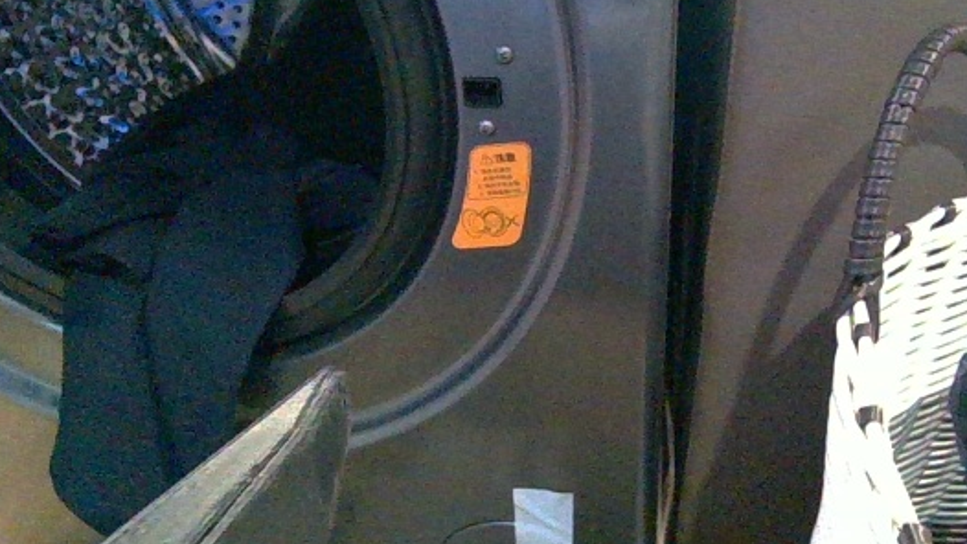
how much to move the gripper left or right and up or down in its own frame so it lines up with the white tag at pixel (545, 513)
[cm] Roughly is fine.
To center the white tag at pixel (545, 513) on the tool axis, the gripper moves 3 centimetres left and 36 centimetres down.

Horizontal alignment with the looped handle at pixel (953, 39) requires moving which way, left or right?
From what I can see, right.

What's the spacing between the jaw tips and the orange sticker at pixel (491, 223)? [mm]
The orange sticker at pixel (491, 223) is 286 millimetres away.

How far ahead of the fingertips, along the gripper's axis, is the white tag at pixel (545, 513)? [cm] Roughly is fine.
Estimated 26 centimetres.

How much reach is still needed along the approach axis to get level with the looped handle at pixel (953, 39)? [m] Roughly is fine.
0.19 metres along the approach axis.

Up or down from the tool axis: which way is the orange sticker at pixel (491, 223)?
For pointing at the orange sticker at pixel (491, 223), the required vertical shift in gripper coordinates is down.

